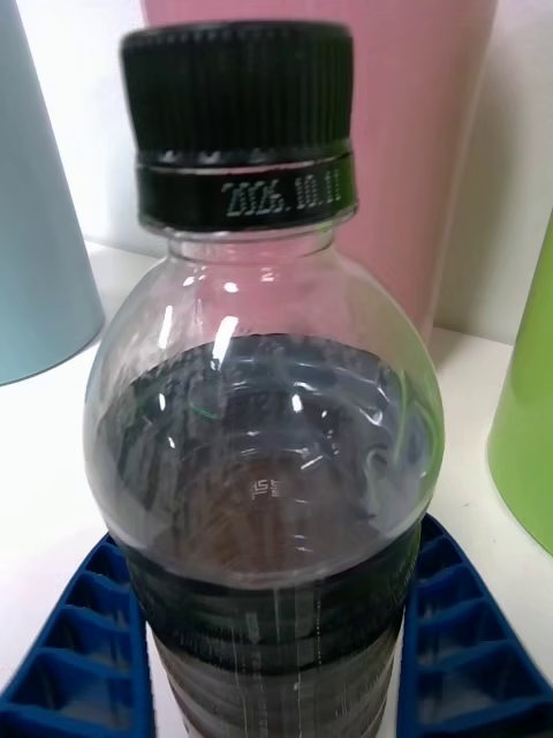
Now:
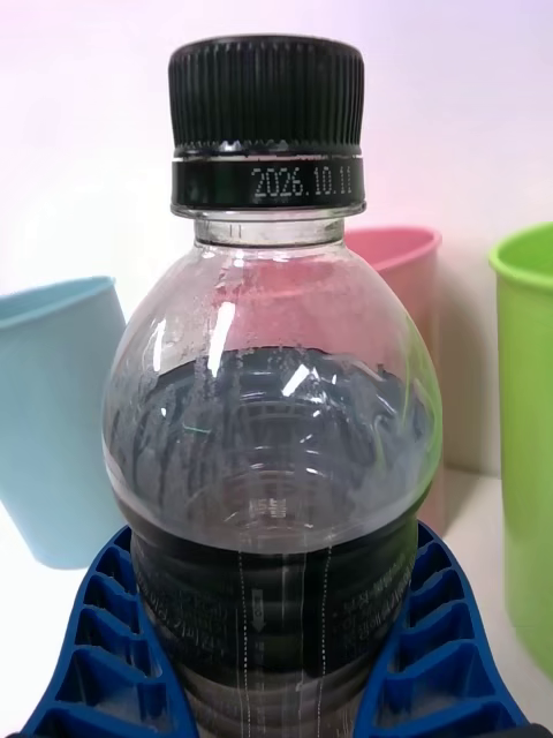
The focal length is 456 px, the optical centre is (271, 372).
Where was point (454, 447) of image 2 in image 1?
[443, 299]
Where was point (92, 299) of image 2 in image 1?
out of view
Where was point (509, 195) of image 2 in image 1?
out of view
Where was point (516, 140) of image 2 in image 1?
out of view
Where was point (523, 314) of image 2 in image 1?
out of view
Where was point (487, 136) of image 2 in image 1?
out of view
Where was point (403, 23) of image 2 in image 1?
out of view
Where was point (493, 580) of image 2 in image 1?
[476, 438]
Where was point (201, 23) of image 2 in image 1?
out of view
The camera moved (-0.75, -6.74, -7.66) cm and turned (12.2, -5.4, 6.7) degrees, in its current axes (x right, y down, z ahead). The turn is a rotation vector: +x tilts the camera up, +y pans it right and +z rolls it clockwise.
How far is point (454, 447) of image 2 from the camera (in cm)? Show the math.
In image 1: (443, 299)
Lens distortion: small
With the camera's turn undone = (443, 299) rotated by (-12.2, 5.4, -6.7) degrees = (486, 373)
Shift in y = 373 - 447 = -74 px
Pixels from centre = 373 - 372 = 1 px
Depth = (focal length * move down - pixels from centre * move ahead) / shift = (456 * (-6.74) - 1 * (-7.66)) / (-74) = (-3073.44 - (-7.66)) / (-74) = -3065.78 / (-74) = 41.4 cm
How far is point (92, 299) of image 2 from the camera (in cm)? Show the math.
In image 1: out of view, so can't triangulate
Estimated depth ≈ 34.5 cm
